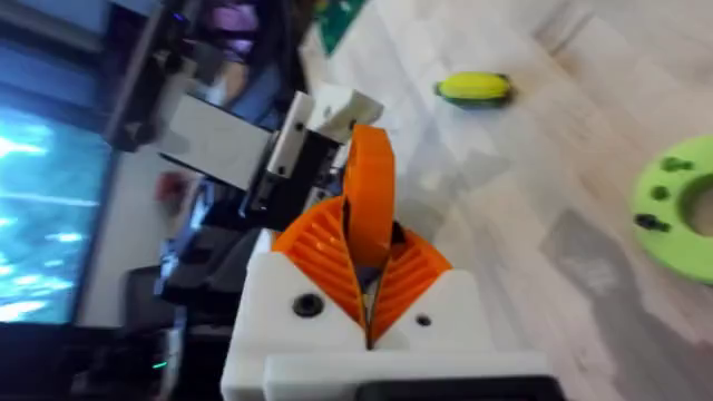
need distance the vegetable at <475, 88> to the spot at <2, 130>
346.3 cm
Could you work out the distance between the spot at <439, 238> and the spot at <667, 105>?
22.7 cm
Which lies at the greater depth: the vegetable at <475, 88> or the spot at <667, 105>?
the vegetable at <475, 88>
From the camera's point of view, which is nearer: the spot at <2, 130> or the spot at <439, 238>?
the spot at <439, 238>
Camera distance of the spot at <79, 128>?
300.3 cm
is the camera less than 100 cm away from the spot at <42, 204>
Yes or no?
no
